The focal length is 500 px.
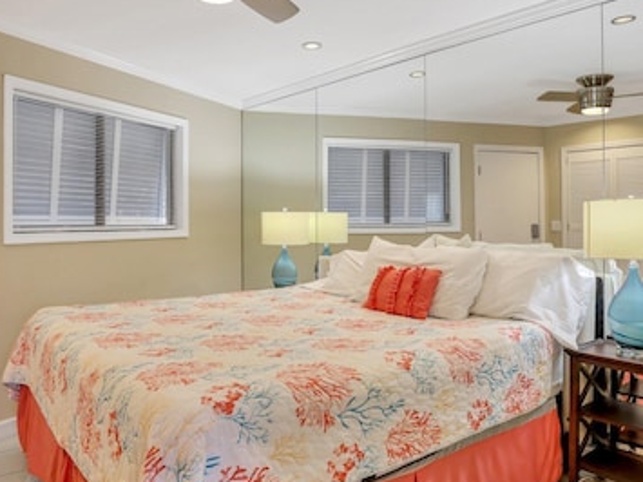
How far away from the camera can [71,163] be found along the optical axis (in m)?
3.47

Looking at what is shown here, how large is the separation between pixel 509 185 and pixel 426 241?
0.62m

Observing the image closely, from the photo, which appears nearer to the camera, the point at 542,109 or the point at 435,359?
the point at 435,359

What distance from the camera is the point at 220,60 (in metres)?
3.68

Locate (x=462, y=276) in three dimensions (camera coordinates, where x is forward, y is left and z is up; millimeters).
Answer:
(2642, -723, -176)

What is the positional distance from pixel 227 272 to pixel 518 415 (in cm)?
300

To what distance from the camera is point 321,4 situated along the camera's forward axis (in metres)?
2.78

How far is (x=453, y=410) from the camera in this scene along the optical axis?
201 cm

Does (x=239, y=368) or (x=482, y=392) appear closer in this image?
(x=239, y=368)

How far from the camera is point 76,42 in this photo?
128 inches

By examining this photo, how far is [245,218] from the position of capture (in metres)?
4.81

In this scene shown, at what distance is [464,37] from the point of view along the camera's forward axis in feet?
10.4

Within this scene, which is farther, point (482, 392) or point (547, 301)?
point (547, 301)

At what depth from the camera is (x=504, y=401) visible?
2.21 metres

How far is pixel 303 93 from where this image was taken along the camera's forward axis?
432cm

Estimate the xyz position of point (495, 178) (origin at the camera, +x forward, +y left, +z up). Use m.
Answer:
(3.21, -1.09, 0.41)

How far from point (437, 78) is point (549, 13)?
0.78 m

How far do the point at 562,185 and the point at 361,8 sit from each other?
1549 millimetres

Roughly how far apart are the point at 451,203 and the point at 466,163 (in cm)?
28

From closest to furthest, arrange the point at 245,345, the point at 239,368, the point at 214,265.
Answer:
the point at 239,368 → the point at 245,345 → the point at 214,265

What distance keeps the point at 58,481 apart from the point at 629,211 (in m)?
2.72

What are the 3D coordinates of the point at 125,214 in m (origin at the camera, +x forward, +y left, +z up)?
(3.86, 1.56, 0.21)

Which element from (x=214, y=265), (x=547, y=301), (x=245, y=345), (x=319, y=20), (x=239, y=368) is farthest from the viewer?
(x=214, y=265)
